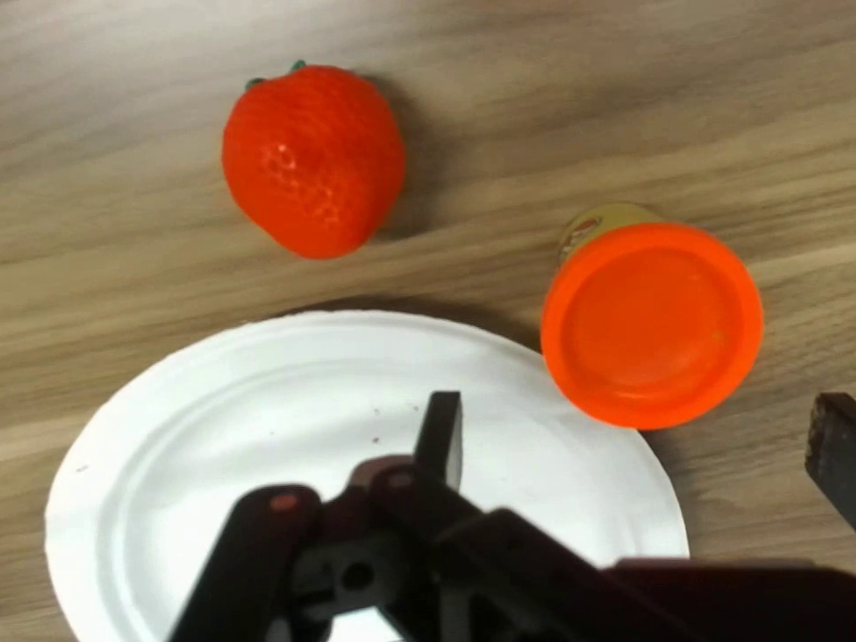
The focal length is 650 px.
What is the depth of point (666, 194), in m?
0.195
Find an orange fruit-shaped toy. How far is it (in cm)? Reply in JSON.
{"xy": [311, 135], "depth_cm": 14.7}
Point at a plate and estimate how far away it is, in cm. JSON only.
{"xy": [287, 399], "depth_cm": 21.3}
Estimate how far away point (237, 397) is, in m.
0.208
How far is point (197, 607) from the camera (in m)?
0.085
